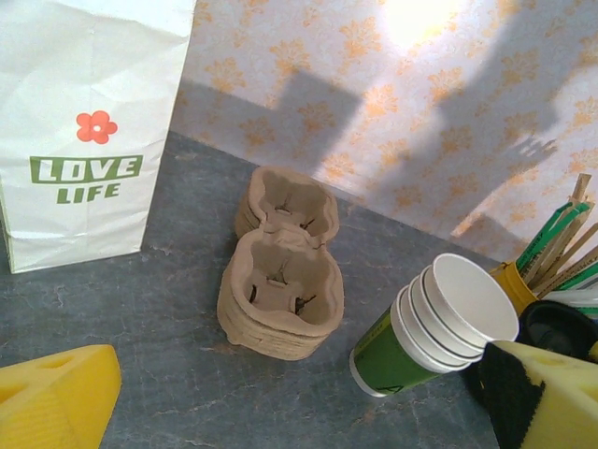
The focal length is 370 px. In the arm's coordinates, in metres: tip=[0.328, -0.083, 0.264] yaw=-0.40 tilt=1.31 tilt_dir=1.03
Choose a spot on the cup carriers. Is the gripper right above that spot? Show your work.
Cup carriers: pixel (281, 295)
Where the gripper would land: below the picture
Error right in the picture ≈ 0.081 m
Error up in the picture ≈ 0.175 m
Picture right, in the arm's axes = (cos(yaw), sin(yaw)) = (cos(-0.40), sin(-0.40)) = (0.921, -0.389)
Picture up, in the arm's axes = (-sin(yaw), cos(yaw)) = (0.389, 0.921)
Move = error right × picture right + error up × picture up = 0.081 × (0.921, -0.389) + 0.175 × (0.389, 0.921) = (0.143, 0.130) m
Goal = tip + move = (0.328, -0.083) + (0.143, 0.130) = (0.471, 0.047) m
Distance to move = √(0.143² + 0.130²) = 0.193 m
Lined up (within 0.02 m)? 0.193 ≥ 0.02, so no
